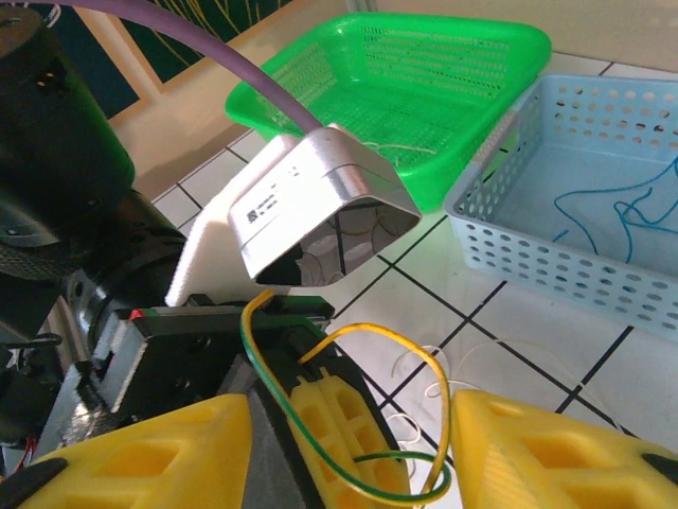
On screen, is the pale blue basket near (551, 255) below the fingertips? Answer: no
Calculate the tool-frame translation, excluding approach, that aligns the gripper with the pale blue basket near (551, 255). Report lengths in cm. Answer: 15.6 cm to the right and 6.4 cm down
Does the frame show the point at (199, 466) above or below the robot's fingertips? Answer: below
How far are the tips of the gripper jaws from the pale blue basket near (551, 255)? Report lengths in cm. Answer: 27.1 cm
